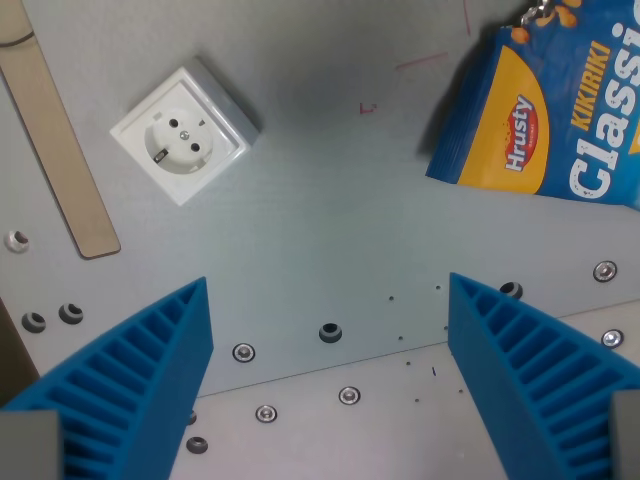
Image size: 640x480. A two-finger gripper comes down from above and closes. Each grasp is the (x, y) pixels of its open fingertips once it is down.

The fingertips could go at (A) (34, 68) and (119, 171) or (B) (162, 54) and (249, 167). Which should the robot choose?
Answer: B

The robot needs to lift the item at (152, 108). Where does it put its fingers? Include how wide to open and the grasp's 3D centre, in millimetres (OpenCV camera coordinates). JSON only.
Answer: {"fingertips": [[140, 174], [240, 84]], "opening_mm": 90, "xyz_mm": [-85, -79, 391]}

